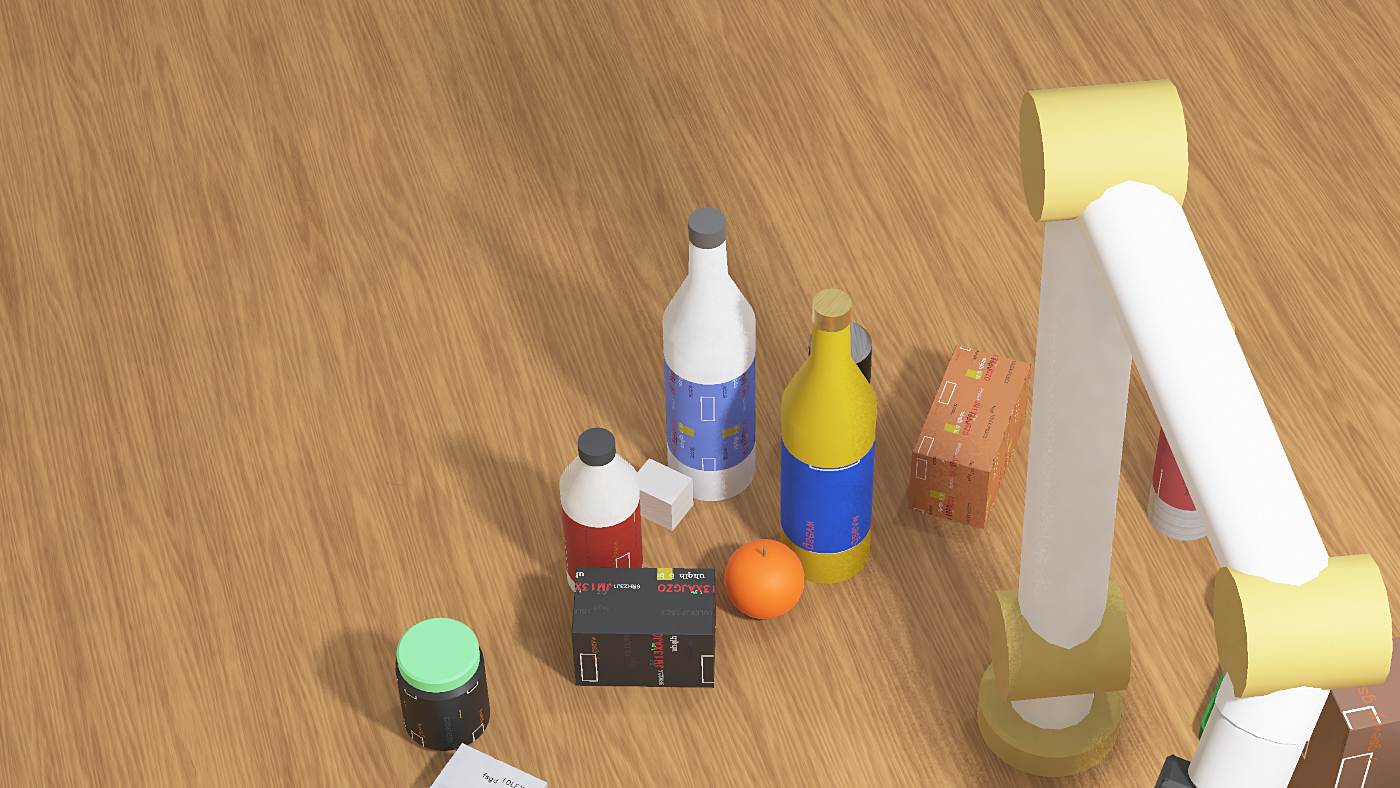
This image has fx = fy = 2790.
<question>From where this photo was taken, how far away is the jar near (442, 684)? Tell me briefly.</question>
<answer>216 cm or so.</answer>
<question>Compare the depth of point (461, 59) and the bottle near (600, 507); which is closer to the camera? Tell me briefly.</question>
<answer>The bottle near (600, 507) is closer to the camera.</answer>
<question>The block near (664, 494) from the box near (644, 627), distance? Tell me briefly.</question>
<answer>About 17 cm apart.</answer>
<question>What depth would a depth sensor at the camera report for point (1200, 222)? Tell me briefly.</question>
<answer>It's 261 cm away.</answer>
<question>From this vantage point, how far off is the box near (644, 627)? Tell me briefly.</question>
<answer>222 cm, roughly.</answer>
